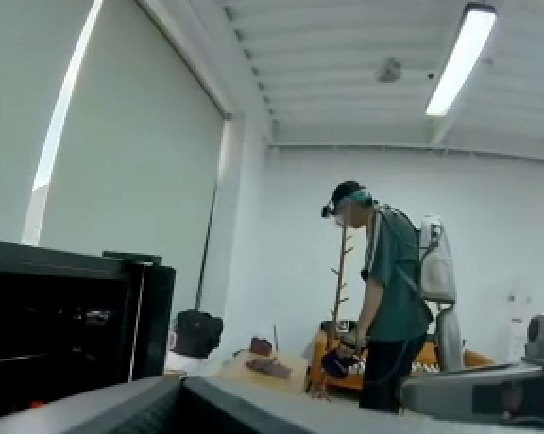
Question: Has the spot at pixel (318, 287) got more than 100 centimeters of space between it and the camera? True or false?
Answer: True

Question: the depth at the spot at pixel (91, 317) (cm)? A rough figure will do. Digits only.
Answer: 38

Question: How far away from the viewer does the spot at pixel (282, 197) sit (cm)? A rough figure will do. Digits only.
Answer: 350

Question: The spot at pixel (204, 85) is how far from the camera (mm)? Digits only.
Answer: 2216

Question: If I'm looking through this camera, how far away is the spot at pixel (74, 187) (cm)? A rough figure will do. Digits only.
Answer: 101

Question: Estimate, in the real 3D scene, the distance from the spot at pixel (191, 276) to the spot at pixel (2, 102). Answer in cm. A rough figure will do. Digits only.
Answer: 182

